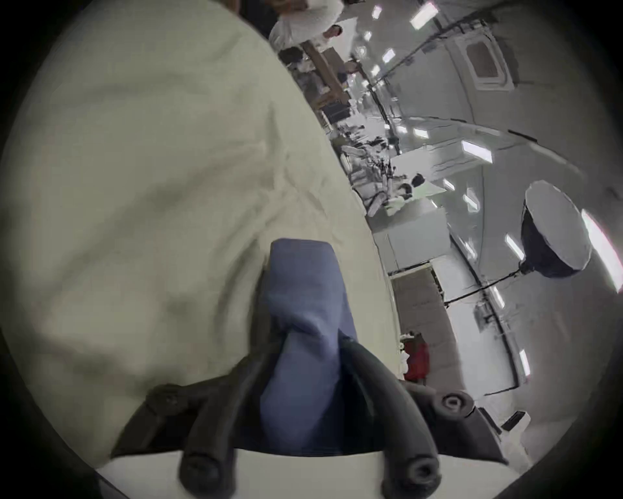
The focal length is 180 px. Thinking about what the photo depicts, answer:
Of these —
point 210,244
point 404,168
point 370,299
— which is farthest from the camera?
point 404,168

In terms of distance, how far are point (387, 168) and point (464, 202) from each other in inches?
243.50

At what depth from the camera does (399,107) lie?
215.34 inches

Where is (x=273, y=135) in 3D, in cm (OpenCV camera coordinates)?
(-5.9, -17.3, 24.0)

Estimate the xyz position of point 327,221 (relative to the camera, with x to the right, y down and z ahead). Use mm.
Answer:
(28, -52, 338)

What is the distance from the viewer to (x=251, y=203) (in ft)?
0.507

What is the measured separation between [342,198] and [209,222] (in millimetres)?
523

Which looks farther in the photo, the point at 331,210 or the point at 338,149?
the point at 338,149

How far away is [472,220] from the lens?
5.956 m

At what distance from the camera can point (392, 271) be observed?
360.7 cm

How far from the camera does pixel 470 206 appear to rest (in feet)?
18.736

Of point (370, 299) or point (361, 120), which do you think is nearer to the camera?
point (370, 299)

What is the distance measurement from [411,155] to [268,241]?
6.396 metres

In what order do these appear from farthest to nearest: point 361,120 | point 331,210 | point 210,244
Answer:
point 361,120, point 331,210, point 210,244

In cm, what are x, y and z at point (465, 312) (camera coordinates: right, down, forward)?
(498.5, 201.6, 443.2)

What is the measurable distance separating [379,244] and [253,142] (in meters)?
3.463

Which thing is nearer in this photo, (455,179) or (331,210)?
(331,210)

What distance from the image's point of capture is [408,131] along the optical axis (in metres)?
5.905

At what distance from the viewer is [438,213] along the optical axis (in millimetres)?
2812

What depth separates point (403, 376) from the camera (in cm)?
75.8

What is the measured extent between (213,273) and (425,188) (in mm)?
4334

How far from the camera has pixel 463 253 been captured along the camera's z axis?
6.165 meters

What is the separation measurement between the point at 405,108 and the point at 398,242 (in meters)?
6.419
